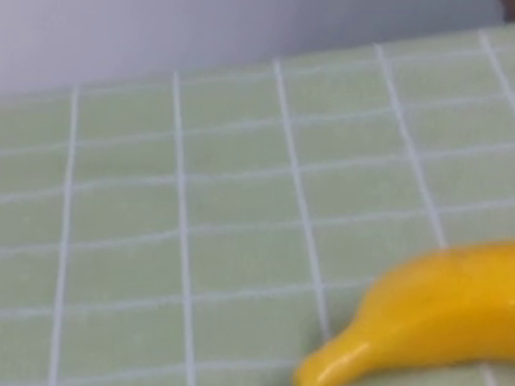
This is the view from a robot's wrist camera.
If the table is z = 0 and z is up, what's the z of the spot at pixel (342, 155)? 0 millimeters
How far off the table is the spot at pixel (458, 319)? 25 millimeters
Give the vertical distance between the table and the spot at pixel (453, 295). 32 millimeters
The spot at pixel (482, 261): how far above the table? 36 millimeters
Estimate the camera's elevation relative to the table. 268 millimeters
